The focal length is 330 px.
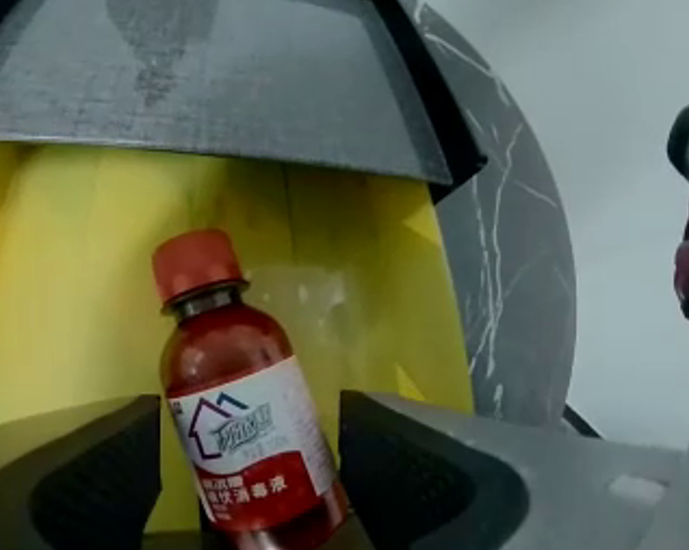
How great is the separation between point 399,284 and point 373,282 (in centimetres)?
1.4

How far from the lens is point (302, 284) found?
154 mm

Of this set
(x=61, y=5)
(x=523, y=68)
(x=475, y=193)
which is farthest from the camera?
(x=523, y=68)

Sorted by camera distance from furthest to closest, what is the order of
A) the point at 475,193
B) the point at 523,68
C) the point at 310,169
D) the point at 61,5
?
the point at 523,68, the point at 475,193, the point at 310,169, the point at 61,5

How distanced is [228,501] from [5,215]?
0.15 meters

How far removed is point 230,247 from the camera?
4.17 inches

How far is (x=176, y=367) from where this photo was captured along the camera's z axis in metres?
0.09

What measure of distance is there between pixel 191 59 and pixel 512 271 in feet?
0.79

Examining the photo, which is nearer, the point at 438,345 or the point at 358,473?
the point at 358,473

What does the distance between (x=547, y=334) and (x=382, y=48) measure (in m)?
0.23

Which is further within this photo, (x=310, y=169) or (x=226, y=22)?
(x=310, y=169)

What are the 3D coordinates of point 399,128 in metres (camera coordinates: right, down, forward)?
(0.025, -0.061, 0.133)

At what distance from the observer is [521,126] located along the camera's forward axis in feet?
1.11

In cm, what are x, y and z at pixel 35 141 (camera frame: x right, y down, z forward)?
(-9.2, -3.9, 6.6)

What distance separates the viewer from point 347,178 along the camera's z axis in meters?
0.18

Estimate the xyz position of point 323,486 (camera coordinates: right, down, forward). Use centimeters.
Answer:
(-0.4, 6.7, 9.7)

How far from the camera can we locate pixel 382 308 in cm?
17.0

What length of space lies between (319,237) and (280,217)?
0.02 m

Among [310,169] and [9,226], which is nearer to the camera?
[9,226]

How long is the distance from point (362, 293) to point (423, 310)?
1.22 inches

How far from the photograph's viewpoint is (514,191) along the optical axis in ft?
0.92

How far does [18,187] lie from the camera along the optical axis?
0.330ft

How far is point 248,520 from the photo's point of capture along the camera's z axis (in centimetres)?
9.6
